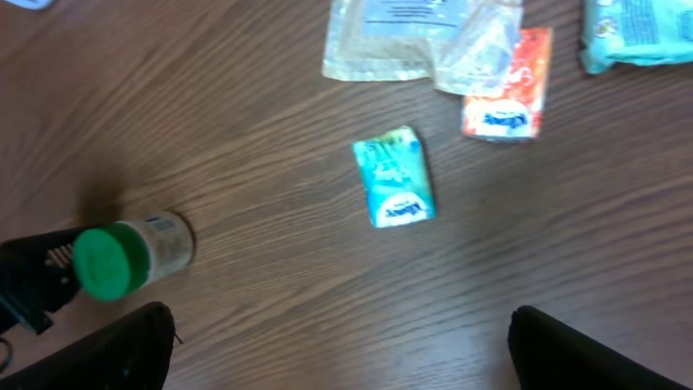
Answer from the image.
Trimming the picture from its right side, which would disappear sooner: the jar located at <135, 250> or the teal tissue pack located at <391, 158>? Return JSON.
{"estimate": "the teal tissue pack"}
If a robot that mixes up left and right were told to grab the one on the left in this view, which of the teal tissue pack or the jar would it grab? Return JSON.
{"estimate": "the teal tissue pack"}
Coming at the ribbed green cap located at <112, 254> from the side opposite the gripper: is that from the left or right in the image? Return JSON.
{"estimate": "left"}
